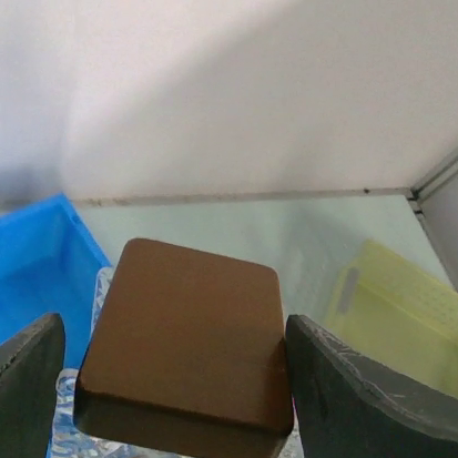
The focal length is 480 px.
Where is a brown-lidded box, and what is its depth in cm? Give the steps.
Pixel: (183, 383)
Edge pixels: (95, 332), (286, 372)
Size in pixels = √((286 − 95)² + (372 − 332)²) = 195 px
Physical size ≈ 5.5 cm
Depth = focal length × physical size ÷ size in pixels = 480 × 5.5 ÷ 195 = 13.5 cm
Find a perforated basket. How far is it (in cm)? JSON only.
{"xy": [398, 315], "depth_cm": 74.4}
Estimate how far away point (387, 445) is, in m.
0.07
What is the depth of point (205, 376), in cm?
13.1
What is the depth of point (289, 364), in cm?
13.8
